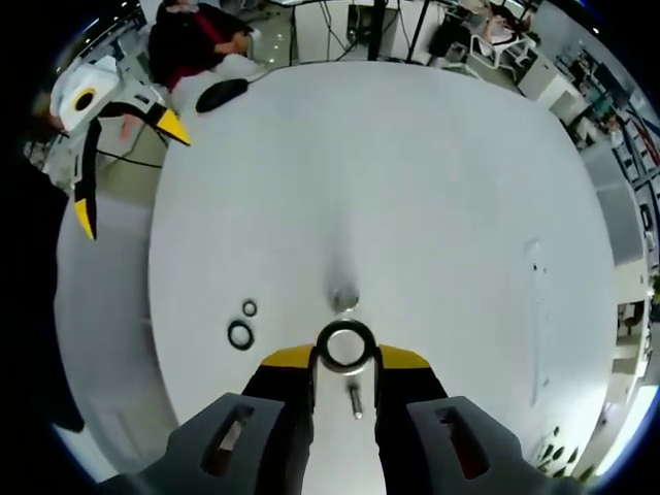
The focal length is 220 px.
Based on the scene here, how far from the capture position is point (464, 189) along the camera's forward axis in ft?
0.868

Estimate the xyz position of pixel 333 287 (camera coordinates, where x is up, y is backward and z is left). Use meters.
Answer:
(-0.037, -0.234, 0.004)

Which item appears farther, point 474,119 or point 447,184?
point 474,119

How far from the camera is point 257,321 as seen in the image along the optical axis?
8.81 inches

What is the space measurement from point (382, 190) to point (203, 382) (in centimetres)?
33.5

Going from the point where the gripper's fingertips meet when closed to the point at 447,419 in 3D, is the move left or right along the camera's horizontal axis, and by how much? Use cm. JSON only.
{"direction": "right", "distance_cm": 3.1}

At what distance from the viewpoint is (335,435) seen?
0.636 feet

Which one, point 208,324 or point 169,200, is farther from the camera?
point 169,200

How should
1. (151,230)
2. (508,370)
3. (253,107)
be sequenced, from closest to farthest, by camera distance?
(508,370) < (151,230) < (253,107)

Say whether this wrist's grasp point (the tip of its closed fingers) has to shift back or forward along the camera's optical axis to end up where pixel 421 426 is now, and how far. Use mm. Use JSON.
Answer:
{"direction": "back", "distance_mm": 81}

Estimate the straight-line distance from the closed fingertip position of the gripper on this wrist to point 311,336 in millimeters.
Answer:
105

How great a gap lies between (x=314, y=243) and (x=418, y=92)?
0.349 meters

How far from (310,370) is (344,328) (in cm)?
4.7

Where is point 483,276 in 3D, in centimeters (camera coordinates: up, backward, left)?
(-3.2, -23.8, -18.8)

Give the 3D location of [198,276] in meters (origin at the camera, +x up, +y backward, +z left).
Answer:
(-0.030, -0.233, 0.174)

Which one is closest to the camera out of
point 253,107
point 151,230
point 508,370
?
point 508,370

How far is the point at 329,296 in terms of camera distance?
0.232 metres

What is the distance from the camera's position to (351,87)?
30.7 cm

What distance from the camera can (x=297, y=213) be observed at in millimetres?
252

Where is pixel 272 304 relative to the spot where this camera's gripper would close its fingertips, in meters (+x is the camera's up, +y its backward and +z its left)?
(0.004, -0.103, 0.075)

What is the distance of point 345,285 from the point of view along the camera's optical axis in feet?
0.769

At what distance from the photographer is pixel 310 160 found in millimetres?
268

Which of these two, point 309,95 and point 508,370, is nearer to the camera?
point 508,370

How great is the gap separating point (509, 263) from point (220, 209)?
405 mm

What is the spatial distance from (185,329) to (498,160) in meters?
0.547

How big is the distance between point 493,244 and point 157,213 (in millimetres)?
499

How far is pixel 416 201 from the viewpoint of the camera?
0.846 ft
